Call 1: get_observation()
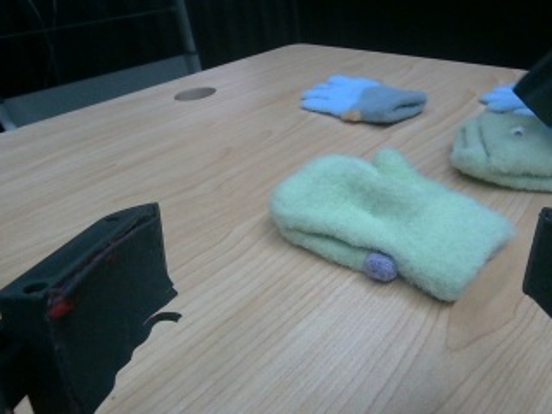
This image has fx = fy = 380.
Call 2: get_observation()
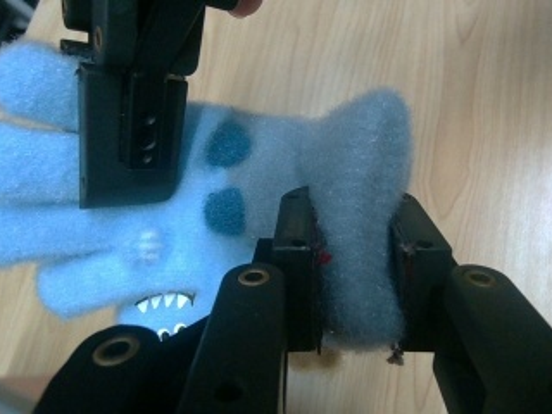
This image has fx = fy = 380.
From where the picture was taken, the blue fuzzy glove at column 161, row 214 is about 121 mm away.
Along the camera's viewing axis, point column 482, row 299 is 58 mm out.
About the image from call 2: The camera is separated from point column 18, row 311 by 331 mm.
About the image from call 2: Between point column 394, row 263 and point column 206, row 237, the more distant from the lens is point column 206, row 237.
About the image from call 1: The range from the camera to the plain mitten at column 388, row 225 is 177 mm.
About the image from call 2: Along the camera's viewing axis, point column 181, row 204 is 121 mm out.
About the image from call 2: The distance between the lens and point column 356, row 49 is 280 mm.
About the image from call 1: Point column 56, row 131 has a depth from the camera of 408 mm.
